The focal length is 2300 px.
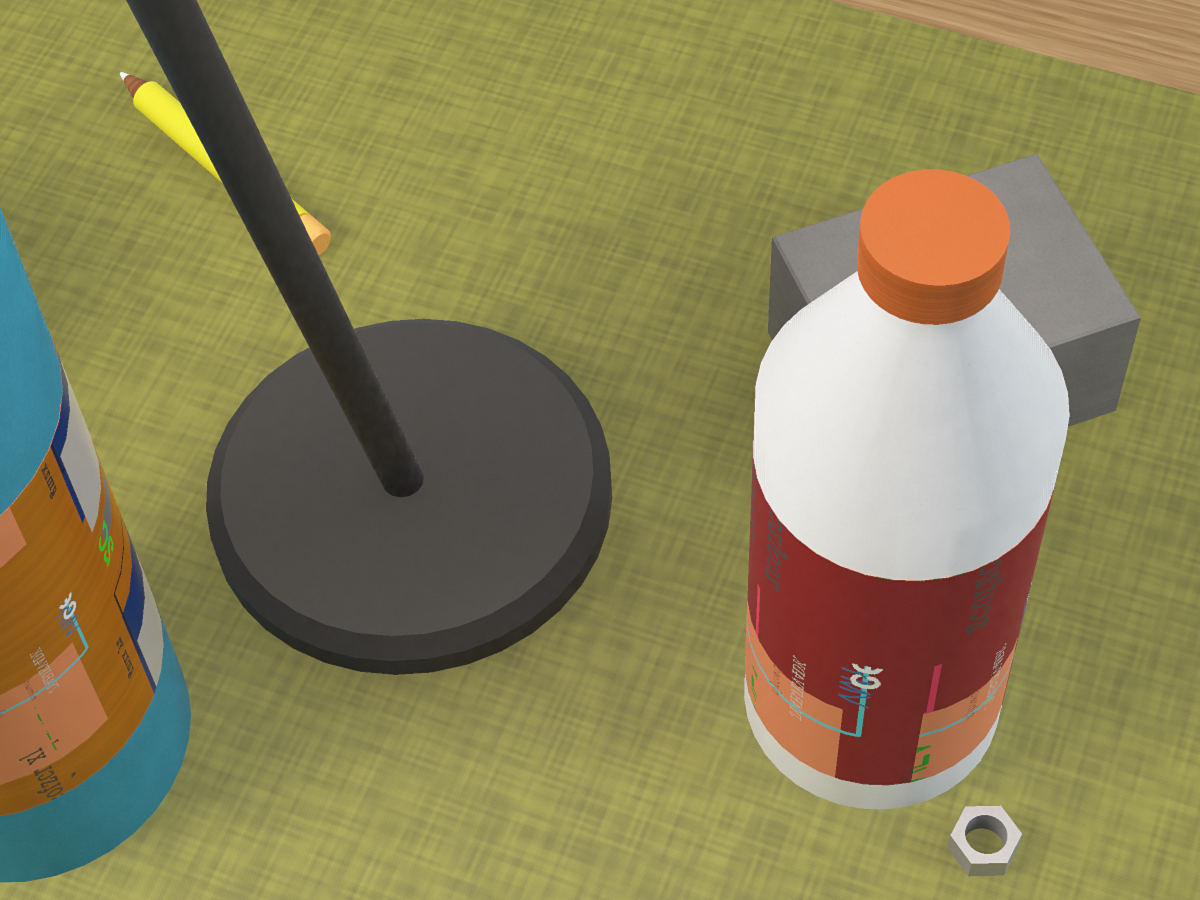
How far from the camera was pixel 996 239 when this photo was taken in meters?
0.461

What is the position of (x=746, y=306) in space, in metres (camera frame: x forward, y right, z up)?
(0.706, 0.045, 0.044)

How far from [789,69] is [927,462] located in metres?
0.301

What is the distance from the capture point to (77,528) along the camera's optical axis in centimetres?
52.2

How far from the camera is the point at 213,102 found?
1.496 feet

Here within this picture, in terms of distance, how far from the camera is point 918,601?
520 millimetres

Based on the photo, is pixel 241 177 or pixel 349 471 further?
pixel 349 471

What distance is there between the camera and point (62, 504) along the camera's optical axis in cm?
51.1

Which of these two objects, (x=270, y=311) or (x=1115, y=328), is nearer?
(x=1115, y=328)

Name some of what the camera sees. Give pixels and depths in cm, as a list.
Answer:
- bottle (898, 503): 49.2 cm

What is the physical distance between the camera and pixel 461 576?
635mm

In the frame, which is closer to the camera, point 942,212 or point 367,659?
point 942,212

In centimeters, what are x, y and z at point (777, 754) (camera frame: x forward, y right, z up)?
(61.3, 4.7, -8.1)

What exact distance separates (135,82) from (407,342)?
0.491 feet

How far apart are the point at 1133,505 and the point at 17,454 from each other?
328mm

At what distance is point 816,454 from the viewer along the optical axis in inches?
19.56

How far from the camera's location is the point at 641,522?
26.15 inches

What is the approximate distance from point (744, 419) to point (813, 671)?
0.451 ft
